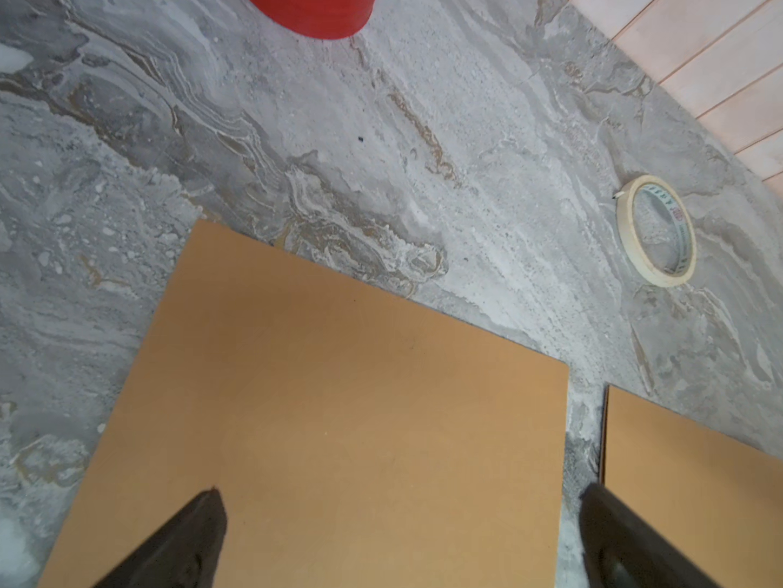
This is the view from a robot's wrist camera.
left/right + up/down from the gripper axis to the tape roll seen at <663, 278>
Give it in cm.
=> Move the gripper 21.6 cm right and 3.4 cm down.
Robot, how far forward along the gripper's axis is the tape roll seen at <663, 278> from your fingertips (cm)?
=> The tape roll seen at <663, 278>: 20.8 cm.
